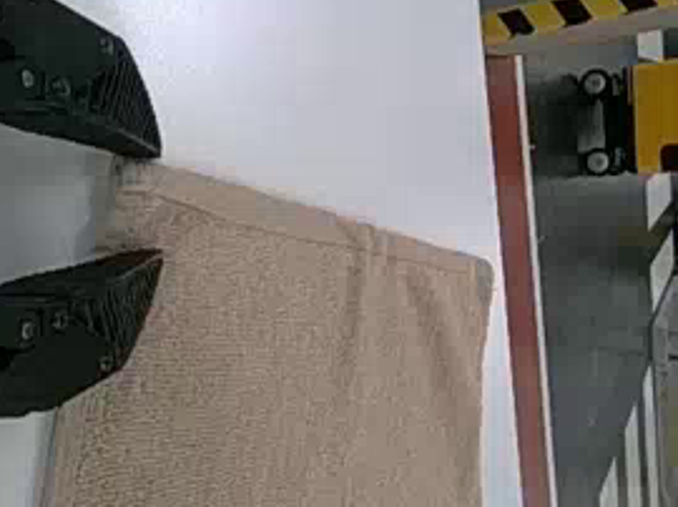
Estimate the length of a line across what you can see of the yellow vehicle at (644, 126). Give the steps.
Actual span ≈ 70.0 cm
Endpoints: (642, 63), (646, 170)
Span in pixels = √((646 − 642)² + (170 − 63)²) = 107 px
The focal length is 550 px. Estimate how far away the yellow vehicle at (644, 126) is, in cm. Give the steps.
Depth = focal length × actual span / span in pixels = 550 × 70.0 / 107 = 359.8 cm
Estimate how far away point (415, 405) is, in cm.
35.1
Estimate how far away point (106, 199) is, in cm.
21.3
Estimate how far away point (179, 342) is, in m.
0.229
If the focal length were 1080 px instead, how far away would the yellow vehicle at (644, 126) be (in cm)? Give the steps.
Depth = focal length × actual span / span in pixels = 1080 × 70.0 / 107 = 706.5 cm
